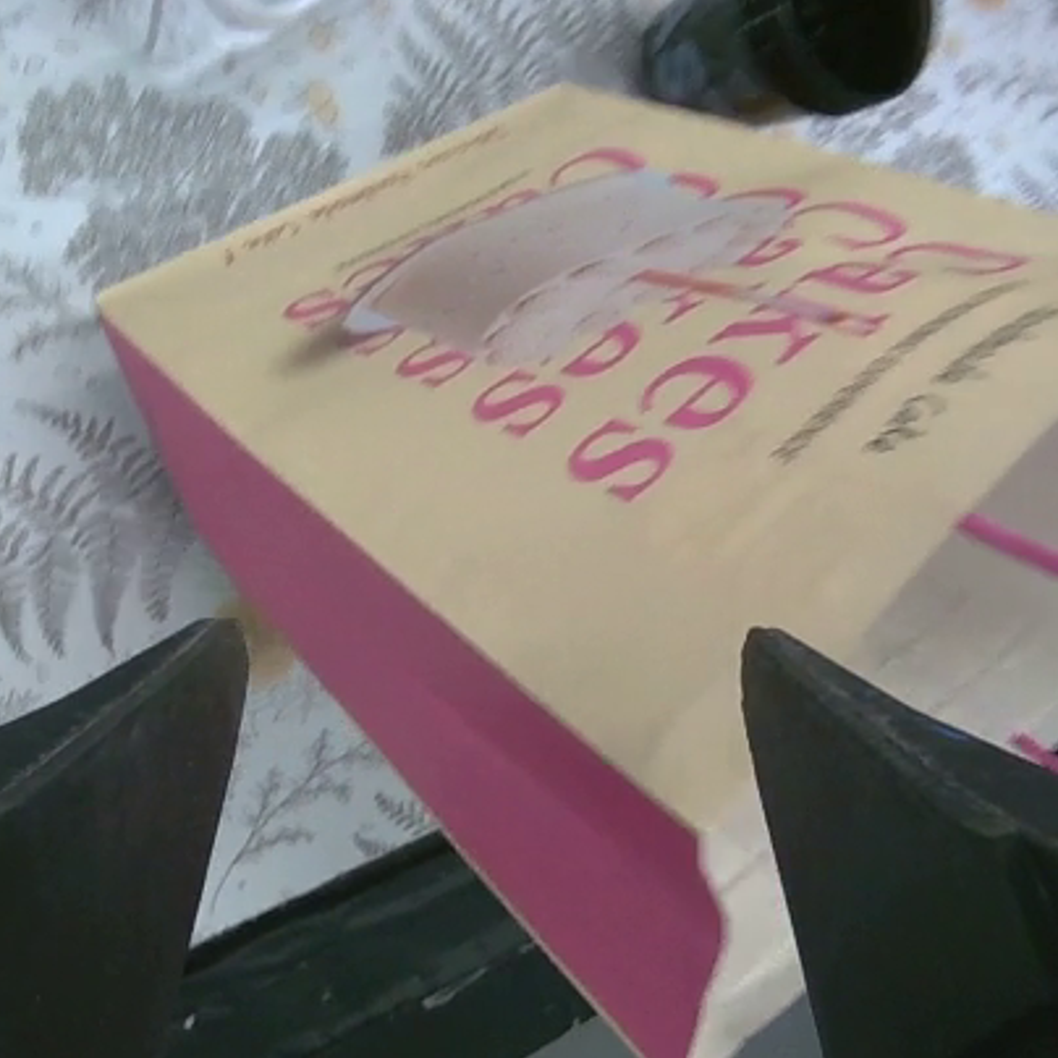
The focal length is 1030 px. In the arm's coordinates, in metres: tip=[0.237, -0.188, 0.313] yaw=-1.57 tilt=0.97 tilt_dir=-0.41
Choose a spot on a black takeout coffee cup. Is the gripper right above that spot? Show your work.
Black takeout coffee cup: at (747, 22)
Spot straight below the gripper: (124, 553)
Gap right in the picture ~ 0.216 m
Gap up in the picture ~ 0.213 m
Picture right, in the arm's axes = (cos(yaw), sin(yaw)) = (cos(-1.57), sin(-1.57)) = (0.001, -1.000)
Picture up, in the arm's axes = (-sin(yaw), cos(yaw)) = (1.000, 0.001)
Move = gap right * picture right + gap up * picture up = 0.216 * (0.001, -1.000) + 0.213 * (1.000, 0.001) = (0.213, -0.216) m
New position = tip + move = (0.237, -0.188) + (0.213, -0.216) = (0.450, -0.404) m
Distance to move = sqrt(0.213**2 + (-0.216)**2) = 0.303 m
Lined up (within 0.02 m)? 0.303 >= 0.02, so no
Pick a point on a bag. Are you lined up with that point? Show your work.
Bag: at (684, 381)
Spot straight below the gripper: (124, 553)
Gap right in the picture ~ 0.077 m
Gap up in the picture ~ 0.048 m
Picture right, in the arm's axes = (cos(yaw), sin(yaw)) = (cos(-1.57), sin(-1.57)) = (0.001, -1.000)
Picture up, in the arm's axes = (-sin(yaw), cos(yaw)) = (1.000, 0.001)
Move = gap right * picture right + gap up * picture up = 0.077 * (0.001, -1.000) + 0.048 * (1.000, 0.001) = (0.048, -0.077) m
New position = tip + move = (0.237, -0.188) + (0.048, -0.077) = (0.285, -0.265) m
Distance to move = sqrt(0.048**2 + (-0.077)**2) = 0.091 m
Lined up (within 0.02 m)? 0.091 >= 0.02, so no
